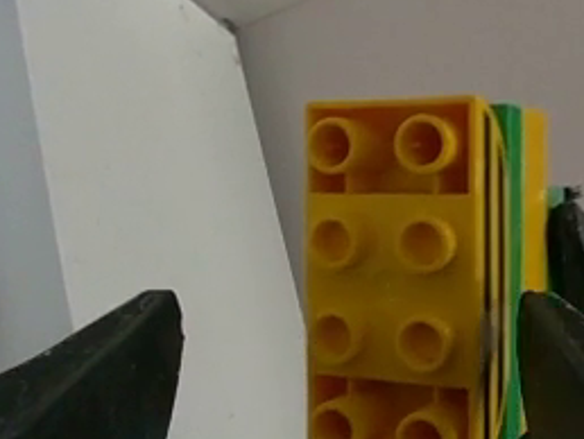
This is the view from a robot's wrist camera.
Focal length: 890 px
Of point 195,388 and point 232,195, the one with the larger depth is point 232,195.
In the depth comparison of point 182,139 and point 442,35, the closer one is point 182,139.
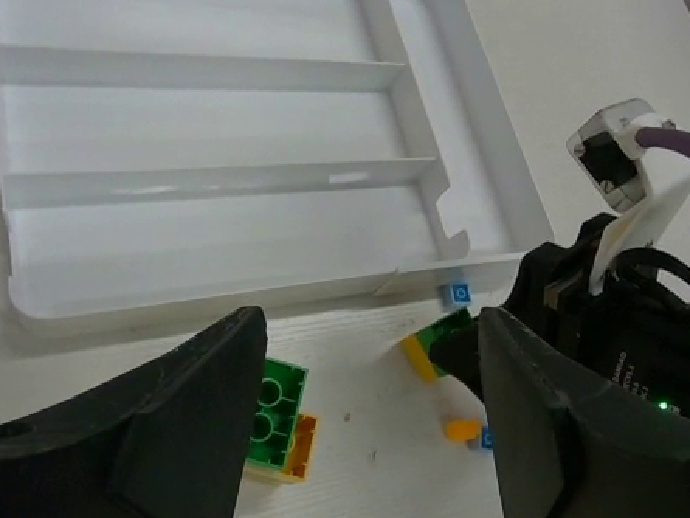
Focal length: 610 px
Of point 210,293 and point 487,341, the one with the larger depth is point 210,293.
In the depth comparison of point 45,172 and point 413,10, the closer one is point 45,172.
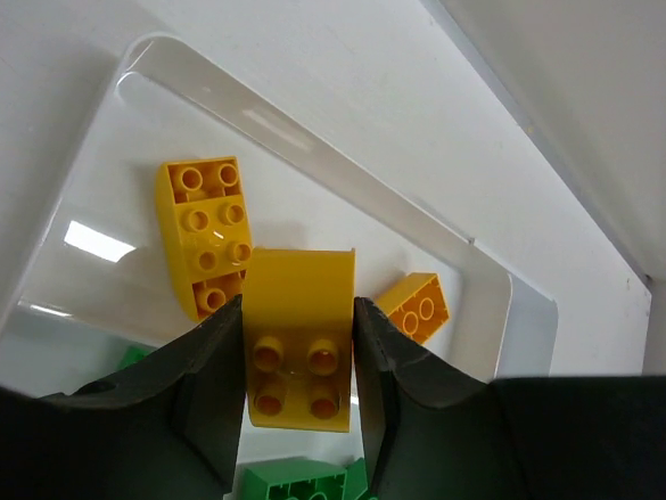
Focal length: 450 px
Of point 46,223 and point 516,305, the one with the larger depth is point 516,305.
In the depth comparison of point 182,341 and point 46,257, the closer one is point 182,341.
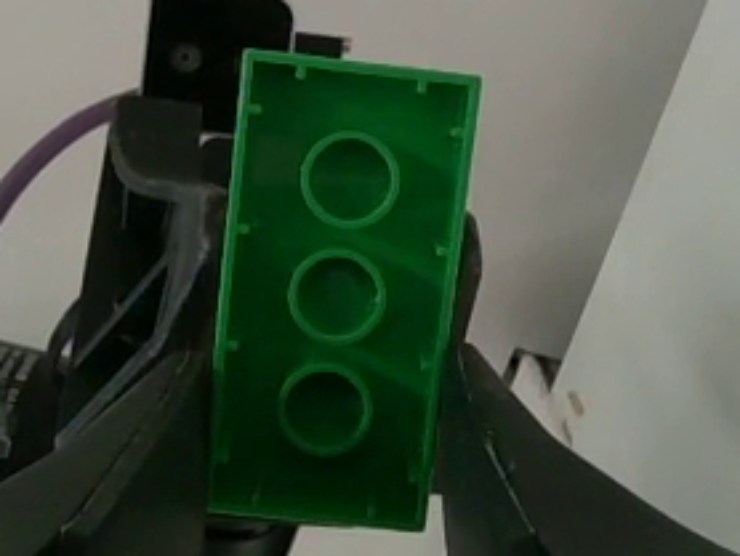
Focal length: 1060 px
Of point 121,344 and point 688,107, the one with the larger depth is point 688,107.
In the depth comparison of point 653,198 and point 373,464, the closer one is point 373,464.
